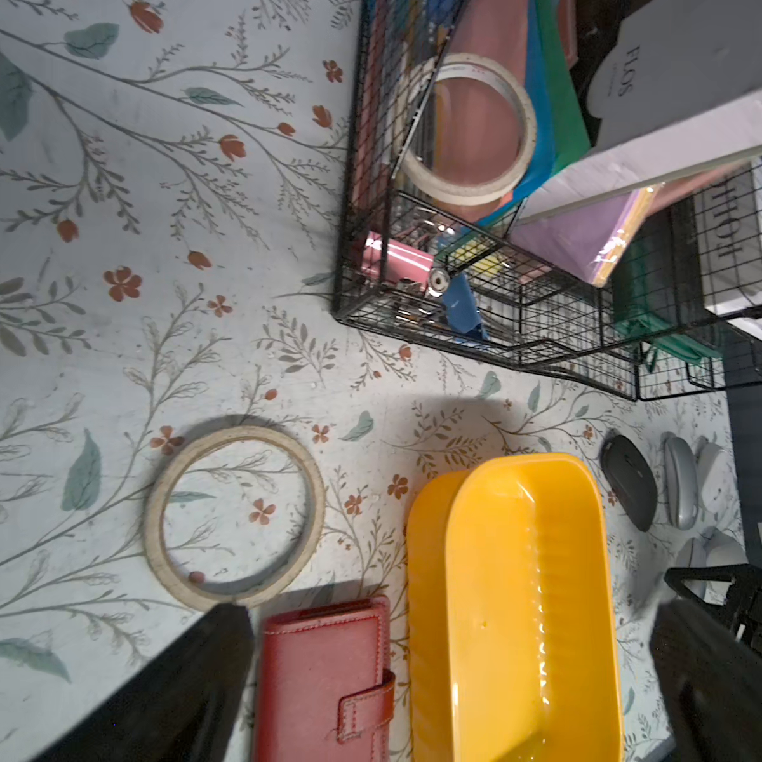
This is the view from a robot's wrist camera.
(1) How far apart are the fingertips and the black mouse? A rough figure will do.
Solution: 41 cm
